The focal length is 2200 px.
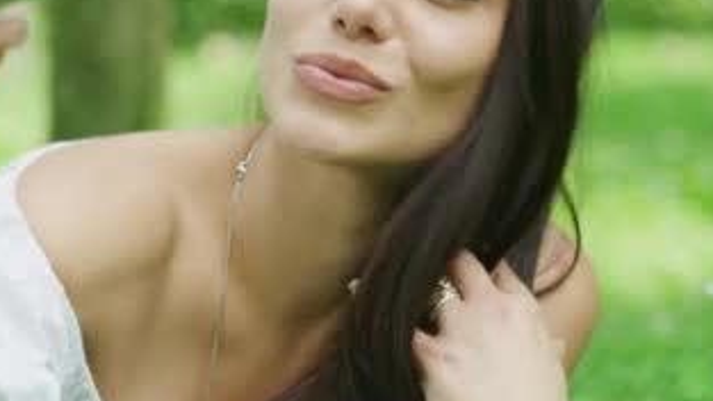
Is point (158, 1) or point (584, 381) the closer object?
point (584, 381)

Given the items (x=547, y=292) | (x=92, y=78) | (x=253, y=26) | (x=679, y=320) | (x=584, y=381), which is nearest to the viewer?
(x=547, y=292)

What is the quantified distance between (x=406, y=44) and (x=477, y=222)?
0.35 metres

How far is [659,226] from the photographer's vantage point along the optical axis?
8.31 meters

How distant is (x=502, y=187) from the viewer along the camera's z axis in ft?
10.2

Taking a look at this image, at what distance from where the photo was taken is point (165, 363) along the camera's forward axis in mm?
3093

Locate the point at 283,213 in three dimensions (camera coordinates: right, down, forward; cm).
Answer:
(-10, 2, 310)

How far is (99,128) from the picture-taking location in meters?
7.58

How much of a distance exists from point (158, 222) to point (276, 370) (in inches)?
13.2

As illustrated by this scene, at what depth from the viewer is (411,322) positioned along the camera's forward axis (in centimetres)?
301

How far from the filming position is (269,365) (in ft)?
10.5

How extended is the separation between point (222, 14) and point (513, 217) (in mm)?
12925

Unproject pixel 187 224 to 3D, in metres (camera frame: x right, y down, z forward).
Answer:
(-0.24, 0.03, 3.07)

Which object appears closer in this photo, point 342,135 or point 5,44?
point 5,44

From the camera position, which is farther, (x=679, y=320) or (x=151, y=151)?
(x=679, y=320)

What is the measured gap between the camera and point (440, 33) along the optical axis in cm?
285

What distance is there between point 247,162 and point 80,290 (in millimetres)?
415

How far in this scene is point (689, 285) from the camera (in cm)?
711

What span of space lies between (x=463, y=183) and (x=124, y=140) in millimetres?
501

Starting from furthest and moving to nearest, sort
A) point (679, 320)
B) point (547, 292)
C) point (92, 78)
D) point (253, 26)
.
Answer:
point (253, 26) → point (92, 78) → point (679, 320) → point (547, 292)

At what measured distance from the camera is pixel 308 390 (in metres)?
3.14

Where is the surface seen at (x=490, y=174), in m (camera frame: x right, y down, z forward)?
(0.18, -0.04, 3.02)

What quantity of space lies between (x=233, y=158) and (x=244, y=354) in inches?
11.1
